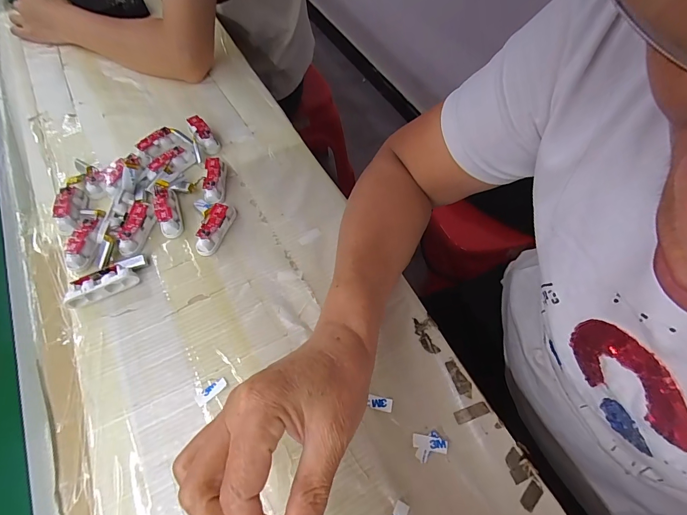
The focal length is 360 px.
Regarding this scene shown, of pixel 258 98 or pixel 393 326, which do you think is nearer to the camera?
pixel 393 326

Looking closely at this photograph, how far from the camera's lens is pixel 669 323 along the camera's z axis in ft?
0.699

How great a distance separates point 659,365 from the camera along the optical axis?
23.0cm

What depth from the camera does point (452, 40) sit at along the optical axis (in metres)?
0.711

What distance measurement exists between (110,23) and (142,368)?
0.498 meters

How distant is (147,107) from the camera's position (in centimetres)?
49.7

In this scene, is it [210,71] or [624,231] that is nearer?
[624,231]

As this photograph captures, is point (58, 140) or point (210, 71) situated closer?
point (58, 140)

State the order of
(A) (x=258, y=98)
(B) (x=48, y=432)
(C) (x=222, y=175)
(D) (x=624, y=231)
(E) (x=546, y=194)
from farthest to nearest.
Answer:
1. (A) (x=258, y=98)
2. (C) (x=222, y=175)
3. (B) (x=48, y=432)
4. (E) (x=546, y=194)
5. (D) (x=624, y=231)

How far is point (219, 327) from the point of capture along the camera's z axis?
1.105 ft

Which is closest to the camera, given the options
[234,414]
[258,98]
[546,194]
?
[234,414]

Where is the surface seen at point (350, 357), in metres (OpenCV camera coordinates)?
(0.004, 0.062, 0.221)

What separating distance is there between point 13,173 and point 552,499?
640 millimetres

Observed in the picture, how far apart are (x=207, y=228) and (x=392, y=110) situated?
1.545 m

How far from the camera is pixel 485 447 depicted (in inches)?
11.01

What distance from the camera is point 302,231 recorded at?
387mm

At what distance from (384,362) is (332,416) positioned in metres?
0.129

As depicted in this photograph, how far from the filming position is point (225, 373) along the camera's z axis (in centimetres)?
31.6

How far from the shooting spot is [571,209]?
0.807ft

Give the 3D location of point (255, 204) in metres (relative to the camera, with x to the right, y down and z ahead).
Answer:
(-0.099, -0.060, 0.407)

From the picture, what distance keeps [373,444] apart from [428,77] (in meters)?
1.127

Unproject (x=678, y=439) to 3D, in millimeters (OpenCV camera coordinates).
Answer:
(216, 117, 225)

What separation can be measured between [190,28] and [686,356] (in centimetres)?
62.6
